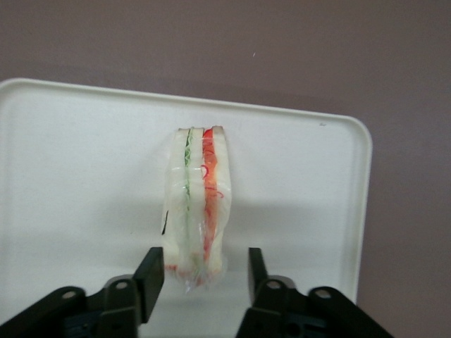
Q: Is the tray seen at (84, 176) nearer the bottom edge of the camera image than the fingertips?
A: no
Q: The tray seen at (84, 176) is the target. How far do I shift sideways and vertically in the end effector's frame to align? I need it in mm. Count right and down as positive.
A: -123, -32
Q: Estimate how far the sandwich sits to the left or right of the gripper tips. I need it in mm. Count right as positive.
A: -10
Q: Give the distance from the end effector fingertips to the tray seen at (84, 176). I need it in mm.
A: 164
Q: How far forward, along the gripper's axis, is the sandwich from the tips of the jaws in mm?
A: 49
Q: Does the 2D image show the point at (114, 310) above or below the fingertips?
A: below
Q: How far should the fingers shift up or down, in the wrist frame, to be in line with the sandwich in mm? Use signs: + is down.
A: -20
